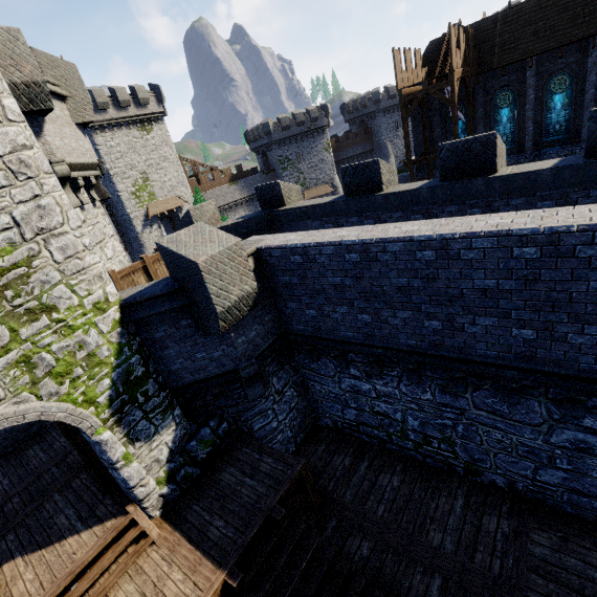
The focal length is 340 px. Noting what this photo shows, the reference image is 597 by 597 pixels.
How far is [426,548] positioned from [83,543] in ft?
25.6

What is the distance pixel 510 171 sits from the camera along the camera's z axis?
8557 mm

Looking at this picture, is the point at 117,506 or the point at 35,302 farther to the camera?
the point at 117,506

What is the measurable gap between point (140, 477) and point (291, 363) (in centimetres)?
521

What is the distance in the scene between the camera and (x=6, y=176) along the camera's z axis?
18.5 feet

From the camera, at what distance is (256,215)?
13247mm

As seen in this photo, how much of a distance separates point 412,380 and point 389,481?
3421mm

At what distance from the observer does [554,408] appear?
681 cm

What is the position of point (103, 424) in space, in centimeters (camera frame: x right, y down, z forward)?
(-424, 274, 704)

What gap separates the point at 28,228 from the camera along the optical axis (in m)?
5.91

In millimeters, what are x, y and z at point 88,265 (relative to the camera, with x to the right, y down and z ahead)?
(-4342, -679, 6765)

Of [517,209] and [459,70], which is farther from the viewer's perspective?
[459,70]

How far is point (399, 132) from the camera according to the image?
199 ft

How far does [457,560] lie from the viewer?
745 cm

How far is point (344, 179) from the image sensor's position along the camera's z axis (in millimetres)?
11085

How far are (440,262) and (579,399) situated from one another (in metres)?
3.44

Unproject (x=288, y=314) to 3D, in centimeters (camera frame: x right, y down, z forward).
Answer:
(-29, 45, 925)

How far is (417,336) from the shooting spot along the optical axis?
23.7 feet

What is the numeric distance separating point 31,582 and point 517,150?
108 feet

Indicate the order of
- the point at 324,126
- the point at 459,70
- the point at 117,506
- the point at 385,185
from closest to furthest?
the point at 117,506, the point at 385,185, the point at 459,70, the point at 324,126

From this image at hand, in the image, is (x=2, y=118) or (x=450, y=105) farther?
(x=450, y=105)

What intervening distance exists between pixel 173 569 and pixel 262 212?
11.3m

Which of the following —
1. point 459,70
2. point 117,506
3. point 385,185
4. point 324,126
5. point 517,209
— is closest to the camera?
point 117,506
